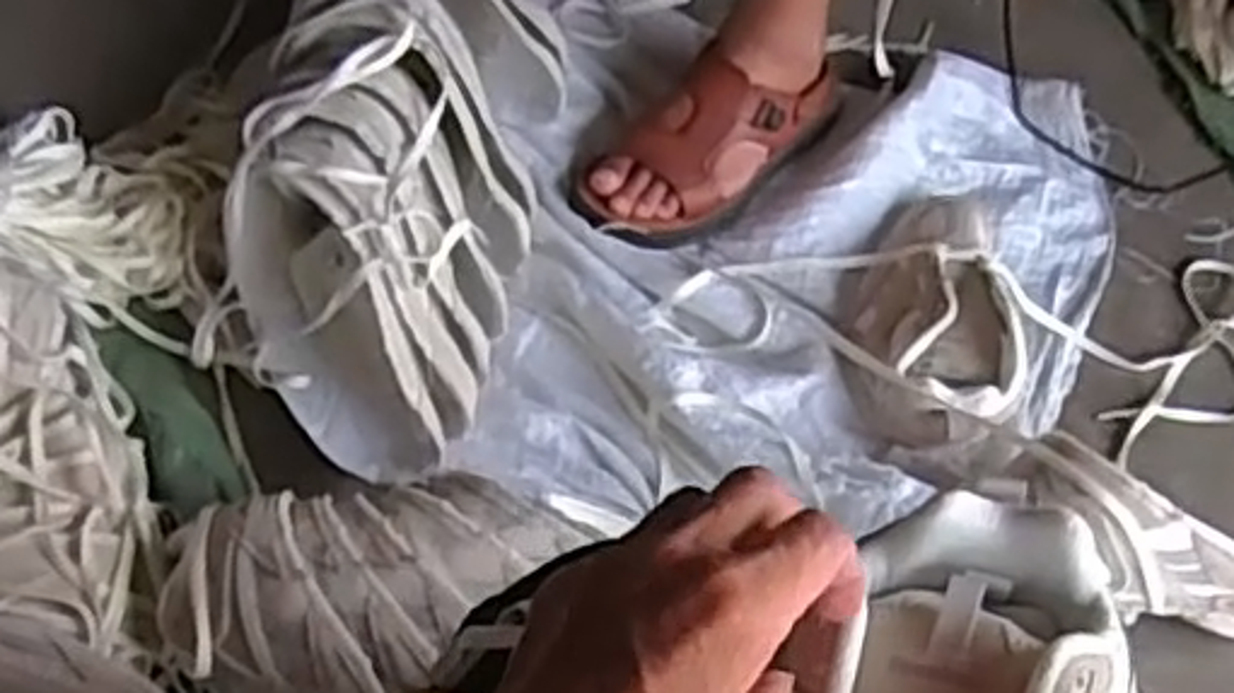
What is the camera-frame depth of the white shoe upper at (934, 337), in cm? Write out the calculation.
Opposite edges: (934, 197), (976, 481)
Physical size across the view ≈ 25.2 cm
Size in the image = √((976 - 934)² + (481 - 197)²) = 287 px
Focal length ≈ 1380 px
Distance = focal length × physical size / size in the image = 1380 × 25.2 / 287 = 121.2 cm
